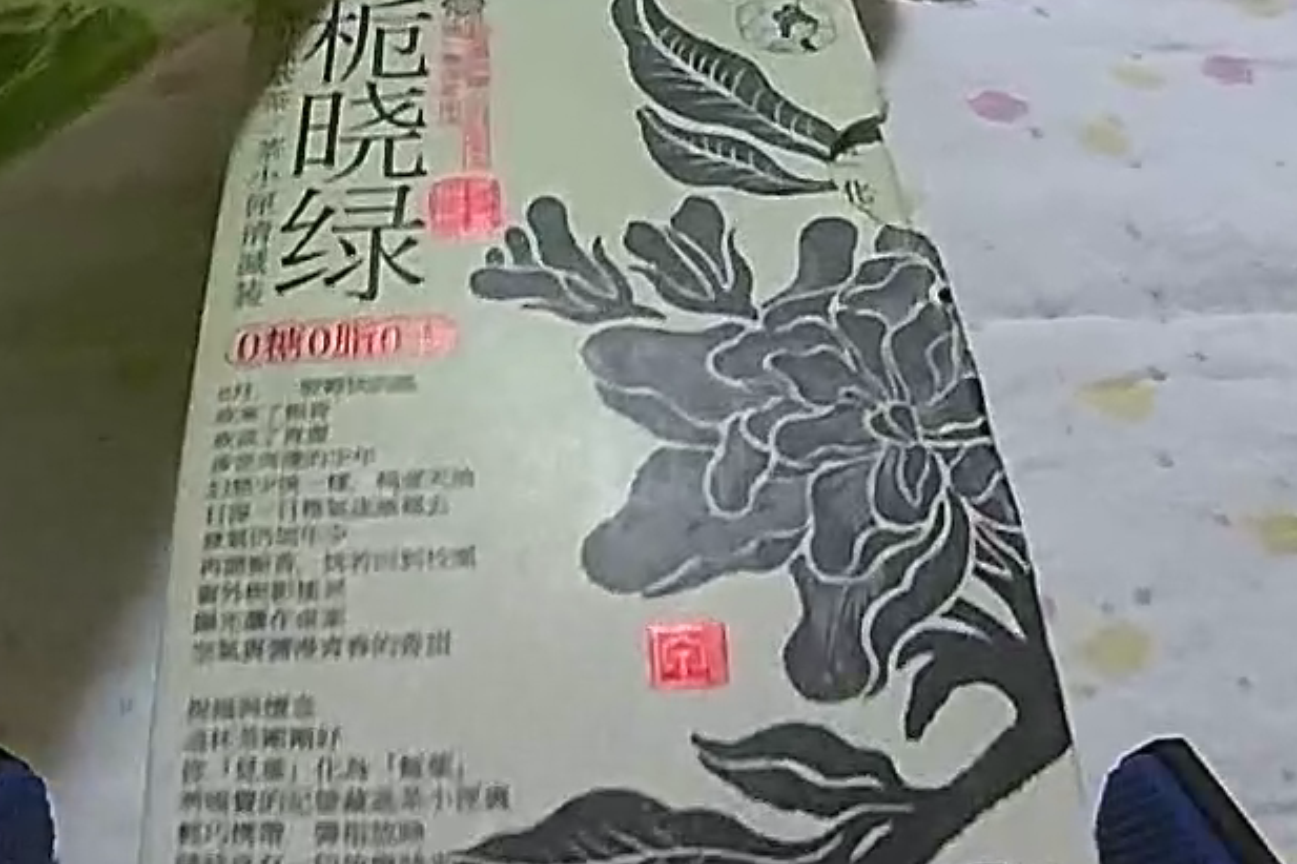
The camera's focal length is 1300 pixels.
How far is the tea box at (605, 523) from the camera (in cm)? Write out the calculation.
Physical size: about 6.7 cm
Opposite edges: (171, 537), (1018, 511)
Size in pixels = sqrt((1018 - 171)^2 + (537 - 511)^2) = 847 px
Distance = focal length * physical size / size in pixels = 1300 * 6.7 / 847 = 10.3 cm
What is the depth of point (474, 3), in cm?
13.8
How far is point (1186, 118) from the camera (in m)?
0.177
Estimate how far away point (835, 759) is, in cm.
8.8
